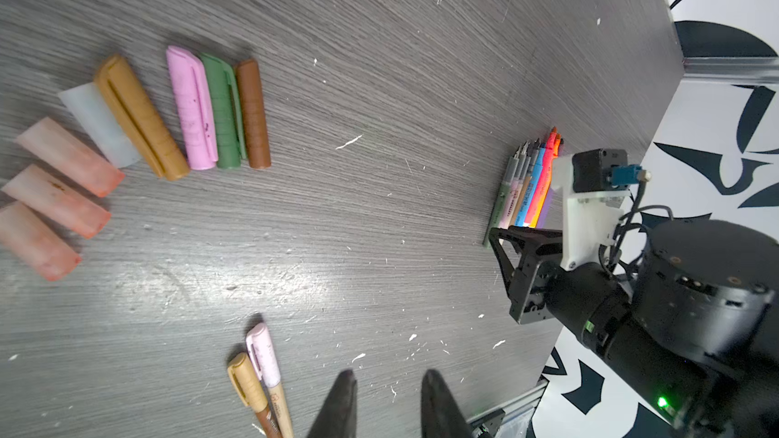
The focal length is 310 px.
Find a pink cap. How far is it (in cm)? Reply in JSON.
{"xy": [185, 66], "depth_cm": 15.4}
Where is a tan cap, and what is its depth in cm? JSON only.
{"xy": [243, 377], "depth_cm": 23.7}
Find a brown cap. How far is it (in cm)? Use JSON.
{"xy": [246, 69], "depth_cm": 17.0}
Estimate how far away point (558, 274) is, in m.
0.262
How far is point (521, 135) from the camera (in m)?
0.359
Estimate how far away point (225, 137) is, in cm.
17.5
